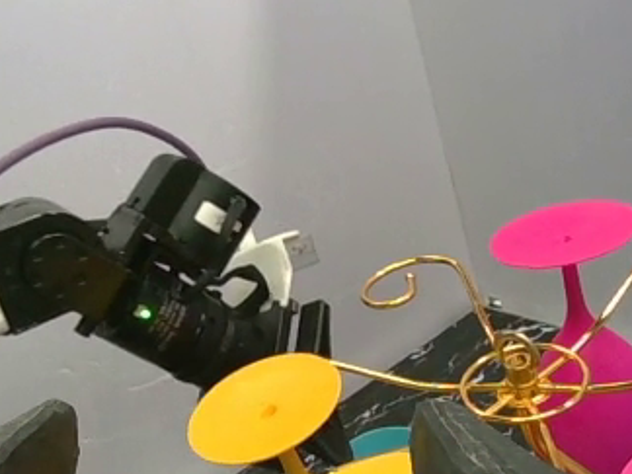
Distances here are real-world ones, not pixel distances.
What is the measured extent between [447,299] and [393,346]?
112mm

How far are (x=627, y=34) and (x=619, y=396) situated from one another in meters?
0.470

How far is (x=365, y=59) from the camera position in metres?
0.932

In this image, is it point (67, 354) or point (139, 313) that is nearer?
point (139, 313)

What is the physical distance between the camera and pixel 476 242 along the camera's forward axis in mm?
1052

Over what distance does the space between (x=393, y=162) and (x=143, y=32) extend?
0.349 m

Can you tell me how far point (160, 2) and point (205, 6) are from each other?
0.049 metres

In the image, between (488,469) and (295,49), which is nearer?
(488,469)

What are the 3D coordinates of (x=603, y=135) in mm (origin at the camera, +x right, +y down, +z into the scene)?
(300, -104, 829)

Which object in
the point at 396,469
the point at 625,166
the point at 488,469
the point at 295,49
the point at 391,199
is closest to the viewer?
the point at 488,469

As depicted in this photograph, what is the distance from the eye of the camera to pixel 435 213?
1.029 metres

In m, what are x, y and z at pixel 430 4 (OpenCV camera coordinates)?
(0.132, -0.268, 0.936)

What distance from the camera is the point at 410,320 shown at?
1026mm

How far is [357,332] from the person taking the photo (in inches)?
38.63

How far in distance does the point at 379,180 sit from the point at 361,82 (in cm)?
11.9

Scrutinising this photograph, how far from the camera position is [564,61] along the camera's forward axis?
830 millimetres

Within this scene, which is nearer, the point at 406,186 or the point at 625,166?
the point at 625,166

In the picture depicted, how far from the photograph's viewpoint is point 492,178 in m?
0.980

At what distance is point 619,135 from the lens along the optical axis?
2.674 feet

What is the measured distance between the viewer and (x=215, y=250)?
463mm

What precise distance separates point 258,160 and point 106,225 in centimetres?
41.8

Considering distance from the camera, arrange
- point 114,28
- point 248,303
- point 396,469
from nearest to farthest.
point 396,469, point 248,303, point 114,28

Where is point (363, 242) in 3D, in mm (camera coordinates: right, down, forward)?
(59, 9, 968)
